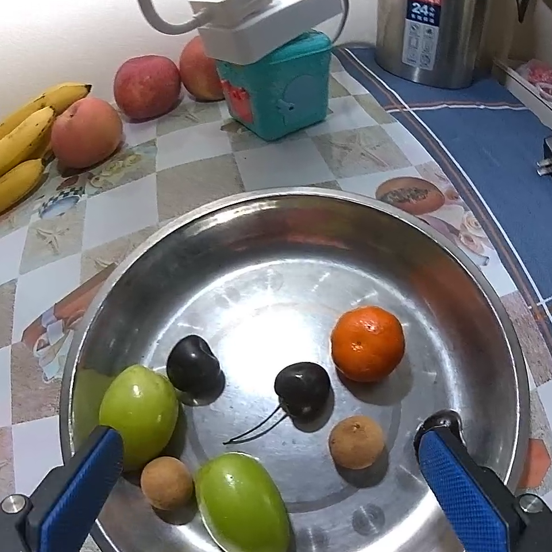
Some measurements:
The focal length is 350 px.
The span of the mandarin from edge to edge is 3.5 cm.
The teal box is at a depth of 21.6 cm.
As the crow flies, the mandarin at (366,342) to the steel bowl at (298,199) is 9.4 cm.
